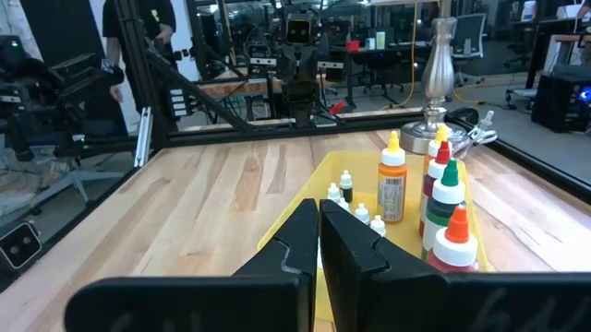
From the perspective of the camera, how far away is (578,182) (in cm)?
41.7

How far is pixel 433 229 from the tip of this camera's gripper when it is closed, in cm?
22.6

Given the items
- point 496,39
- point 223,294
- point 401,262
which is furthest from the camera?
point 496,39

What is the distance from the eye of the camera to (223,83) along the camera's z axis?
179.1 centimetres

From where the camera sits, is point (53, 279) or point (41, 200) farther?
point (41, 200)

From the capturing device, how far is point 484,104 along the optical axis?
155.36 inches

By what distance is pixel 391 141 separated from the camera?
36.4cm

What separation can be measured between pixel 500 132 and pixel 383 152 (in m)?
3.367

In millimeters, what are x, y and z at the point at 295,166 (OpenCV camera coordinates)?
(3, 6, 593)

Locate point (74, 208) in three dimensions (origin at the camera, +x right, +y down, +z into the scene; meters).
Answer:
(-1.681, 0.349, 2.273)

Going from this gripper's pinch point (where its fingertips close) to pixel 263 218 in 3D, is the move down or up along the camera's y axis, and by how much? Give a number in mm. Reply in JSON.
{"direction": "down", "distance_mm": 60}

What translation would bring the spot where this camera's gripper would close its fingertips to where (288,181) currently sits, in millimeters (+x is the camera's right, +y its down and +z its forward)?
(-19, 13, 426)

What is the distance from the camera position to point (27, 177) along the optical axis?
255.0 cm

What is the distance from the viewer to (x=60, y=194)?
8.378 feet

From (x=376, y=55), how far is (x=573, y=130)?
241.7 cm

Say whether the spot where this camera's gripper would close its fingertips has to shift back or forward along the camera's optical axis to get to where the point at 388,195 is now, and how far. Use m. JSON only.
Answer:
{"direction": "forward", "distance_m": 0.268}

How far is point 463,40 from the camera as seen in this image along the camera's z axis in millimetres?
4408

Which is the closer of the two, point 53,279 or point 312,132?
point 53,279

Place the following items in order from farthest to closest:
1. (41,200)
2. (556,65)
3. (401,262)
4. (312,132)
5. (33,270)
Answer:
(556,65) > (41,200) > (312,132) > (33,270) > (401,262)

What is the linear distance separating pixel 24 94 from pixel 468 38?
17.092ft

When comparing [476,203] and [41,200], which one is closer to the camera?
[476,203]

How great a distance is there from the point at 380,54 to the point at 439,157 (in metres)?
4.276

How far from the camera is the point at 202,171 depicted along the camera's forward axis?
608 millimetres

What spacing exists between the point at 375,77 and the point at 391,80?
24.0 centimetres

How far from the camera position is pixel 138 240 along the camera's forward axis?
40.6cm

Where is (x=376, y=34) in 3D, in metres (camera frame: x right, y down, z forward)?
(1.091, -1.702, 3.929)

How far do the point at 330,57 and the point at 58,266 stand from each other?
0.523 metres
